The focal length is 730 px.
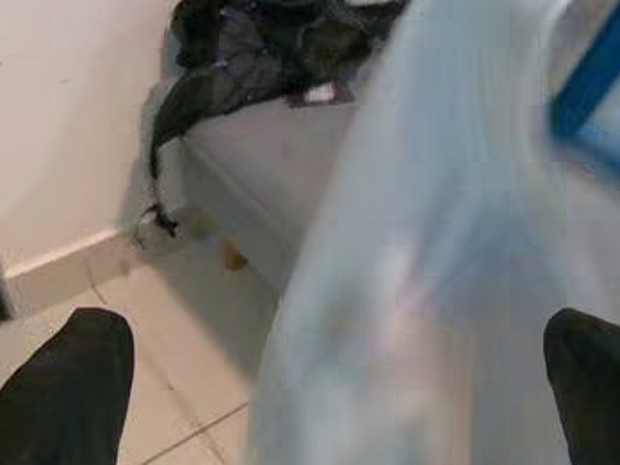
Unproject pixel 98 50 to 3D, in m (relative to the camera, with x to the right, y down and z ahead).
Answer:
(-0.277, -0.238, 0.935)

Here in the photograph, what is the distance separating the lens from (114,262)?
1.152 m

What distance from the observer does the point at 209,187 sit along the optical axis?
966 mm

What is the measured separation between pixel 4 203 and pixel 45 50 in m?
0.223

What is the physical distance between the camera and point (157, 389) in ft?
3.359

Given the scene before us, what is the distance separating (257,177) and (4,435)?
0.790 metres

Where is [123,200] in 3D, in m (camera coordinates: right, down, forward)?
(-0.288, -0.049, 1.100)

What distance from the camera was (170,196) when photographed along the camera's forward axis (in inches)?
43.42

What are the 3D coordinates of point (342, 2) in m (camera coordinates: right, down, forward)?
(0.044, -0.313, 0.986)

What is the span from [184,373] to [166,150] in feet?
1.072

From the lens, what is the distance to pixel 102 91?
971 mm

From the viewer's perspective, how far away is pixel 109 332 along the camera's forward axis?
0.320 ft

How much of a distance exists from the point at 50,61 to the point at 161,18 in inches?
6.29

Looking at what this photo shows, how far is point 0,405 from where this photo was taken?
0.249 feet

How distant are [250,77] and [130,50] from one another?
179mm

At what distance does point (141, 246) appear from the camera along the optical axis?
1.154m

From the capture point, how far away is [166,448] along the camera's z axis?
957 mm
